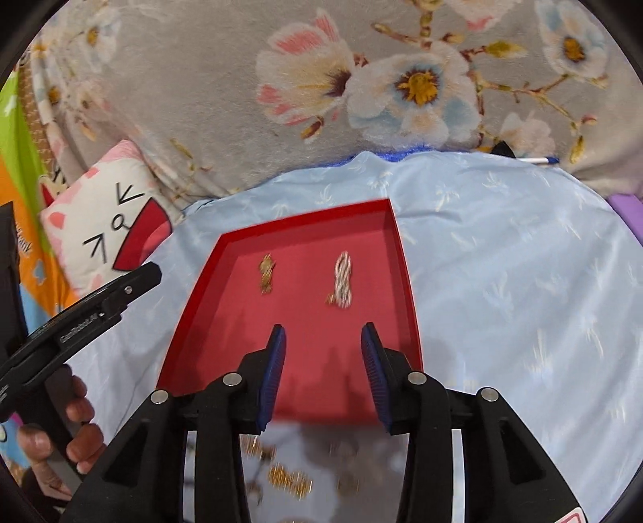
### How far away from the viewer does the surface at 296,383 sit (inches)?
It's about 8.4 in away.

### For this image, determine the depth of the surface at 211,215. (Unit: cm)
The camera is 46.4 cm from the surface at 211,215.

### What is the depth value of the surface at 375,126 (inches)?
Roughly 14.3 in.

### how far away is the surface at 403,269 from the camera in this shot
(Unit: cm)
Approximately 22.1 cm.

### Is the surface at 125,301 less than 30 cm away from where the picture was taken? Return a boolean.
True

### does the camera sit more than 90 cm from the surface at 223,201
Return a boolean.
False

